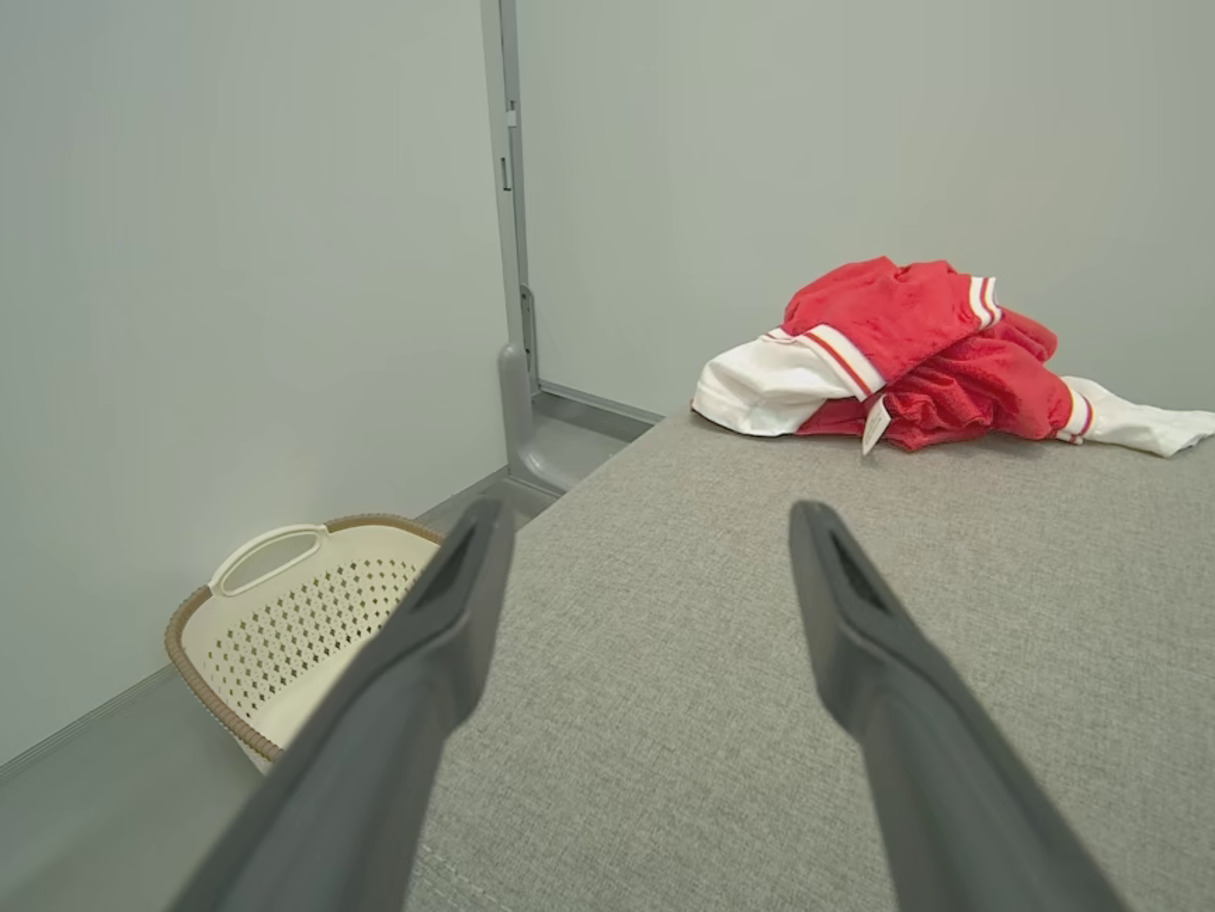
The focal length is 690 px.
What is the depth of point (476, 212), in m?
0.74
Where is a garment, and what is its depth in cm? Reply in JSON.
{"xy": [895, 360], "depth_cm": 38.1}
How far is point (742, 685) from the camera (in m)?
0.26
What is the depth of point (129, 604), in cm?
56.7
